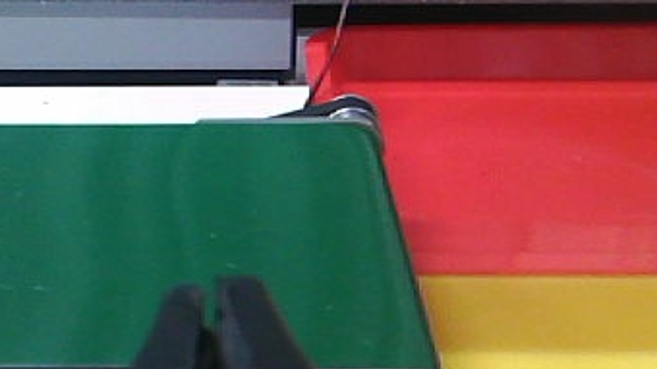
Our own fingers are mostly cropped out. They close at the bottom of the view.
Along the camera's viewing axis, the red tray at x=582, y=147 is five hundred seventeen millimetres out.
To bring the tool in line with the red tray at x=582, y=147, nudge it right.
